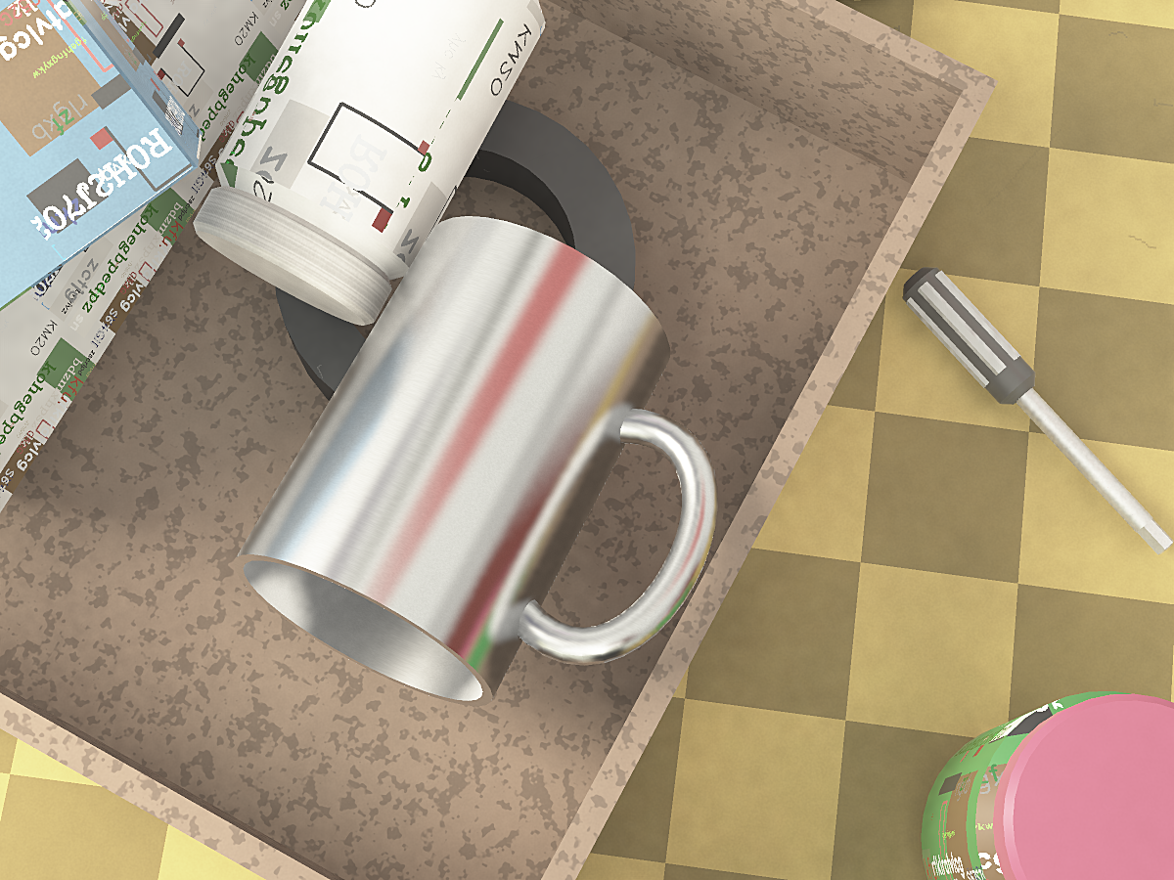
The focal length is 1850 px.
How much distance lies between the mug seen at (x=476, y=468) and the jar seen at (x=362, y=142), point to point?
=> 106 millimetres
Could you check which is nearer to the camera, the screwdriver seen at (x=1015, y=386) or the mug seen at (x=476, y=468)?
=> the mug
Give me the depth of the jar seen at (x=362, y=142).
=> 517 millimetres
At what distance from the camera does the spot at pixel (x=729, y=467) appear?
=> 588 millimetres
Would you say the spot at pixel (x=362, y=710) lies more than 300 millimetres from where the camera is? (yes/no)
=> yes
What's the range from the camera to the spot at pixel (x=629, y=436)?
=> 509 millimetres
